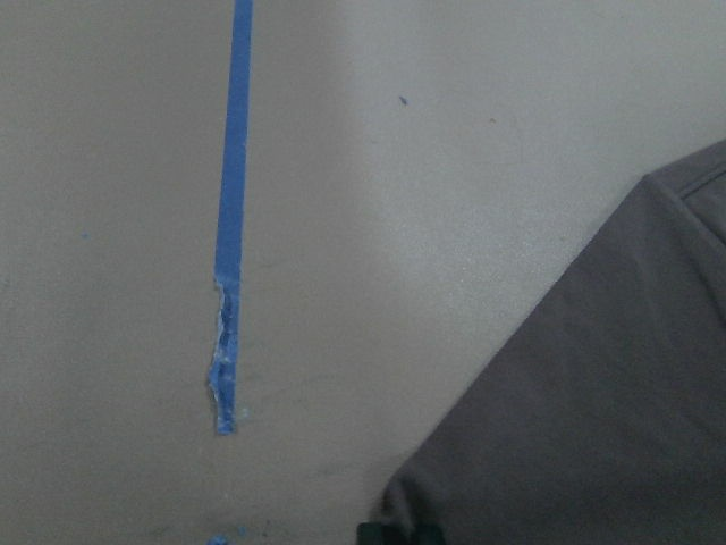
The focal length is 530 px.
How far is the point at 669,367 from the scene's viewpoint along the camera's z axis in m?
0.19

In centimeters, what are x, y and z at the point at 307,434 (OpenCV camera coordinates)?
(-1.8, 5.2, 17.4)

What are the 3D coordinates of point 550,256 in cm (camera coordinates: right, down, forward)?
(7.6, -0.8, 21.6)

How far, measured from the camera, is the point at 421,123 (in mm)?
250

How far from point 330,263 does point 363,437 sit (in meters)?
0.07

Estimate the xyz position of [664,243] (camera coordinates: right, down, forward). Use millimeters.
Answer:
(126, -13, 221)

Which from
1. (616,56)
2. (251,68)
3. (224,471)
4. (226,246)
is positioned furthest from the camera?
(616,56)

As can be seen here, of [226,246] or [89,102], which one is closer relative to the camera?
[226,246]

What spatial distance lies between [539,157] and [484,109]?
0.04 metres

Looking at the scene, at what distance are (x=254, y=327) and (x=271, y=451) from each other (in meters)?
0.04

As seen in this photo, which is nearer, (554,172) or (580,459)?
(580,459)

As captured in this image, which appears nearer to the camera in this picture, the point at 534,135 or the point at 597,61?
the point at 534,135

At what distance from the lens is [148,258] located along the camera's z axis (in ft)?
0.67

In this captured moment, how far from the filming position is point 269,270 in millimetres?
204

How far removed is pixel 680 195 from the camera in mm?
235

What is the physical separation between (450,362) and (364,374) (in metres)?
0.03

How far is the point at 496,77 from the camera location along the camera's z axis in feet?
0.89

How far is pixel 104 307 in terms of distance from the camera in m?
0.19

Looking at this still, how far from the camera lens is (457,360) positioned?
0.19 meters

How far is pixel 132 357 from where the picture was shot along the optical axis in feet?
0.60

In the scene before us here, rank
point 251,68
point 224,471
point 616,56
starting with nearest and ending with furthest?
point 224,471, point 251,68, point 616,56

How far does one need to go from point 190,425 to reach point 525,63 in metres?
0.24

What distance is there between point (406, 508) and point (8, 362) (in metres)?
0.14
